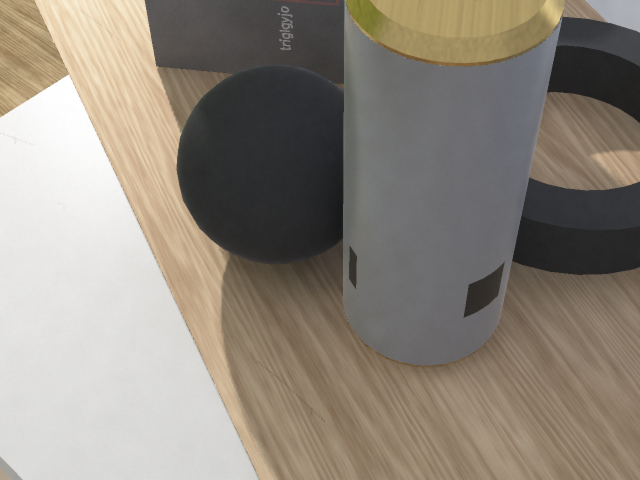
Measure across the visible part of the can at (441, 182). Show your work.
Actual size ≈ 5.1 cm
Opposite edges: (343, 182), (527, 183)
Size in the image = √((527 − 343)² + (183 − 182)²) = 184 px
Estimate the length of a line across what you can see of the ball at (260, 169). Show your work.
Actual size ≈ 6.3 cm
Opposite edges: (260, 66), (260, 262)
Size in the image = 262 − 66 = 196 px
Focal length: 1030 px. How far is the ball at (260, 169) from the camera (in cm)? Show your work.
Distance from the camera = focal length × actual size ÷ size in the image = 1030 × 6.3 ÷ 196 = 33.1 cm
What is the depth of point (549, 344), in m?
0.340
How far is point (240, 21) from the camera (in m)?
0.406
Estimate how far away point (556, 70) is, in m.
0.410
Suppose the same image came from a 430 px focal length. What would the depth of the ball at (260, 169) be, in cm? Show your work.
Distance from the camera = focal length × actual size ÷ size in the image = 430 × 6.3 ÷ 196 = 13.8 cm
